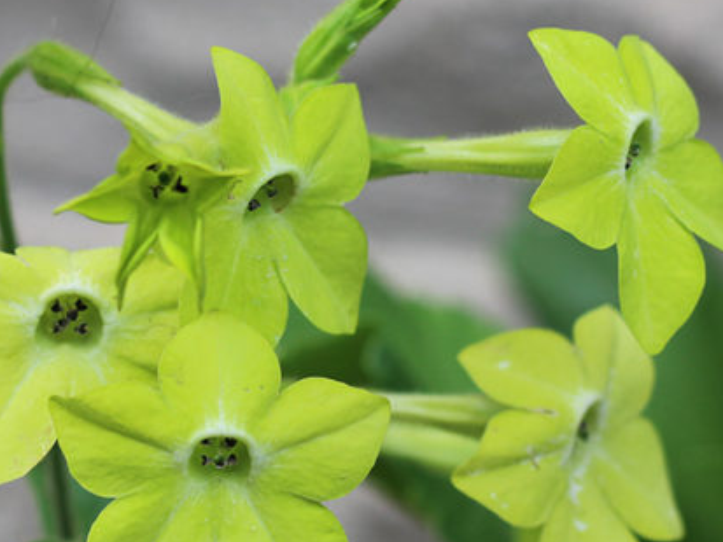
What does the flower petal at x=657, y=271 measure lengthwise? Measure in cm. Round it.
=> 2
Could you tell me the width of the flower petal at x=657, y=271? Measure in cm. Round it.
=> 1
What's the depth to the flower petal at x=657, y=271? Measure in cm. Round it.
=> 25
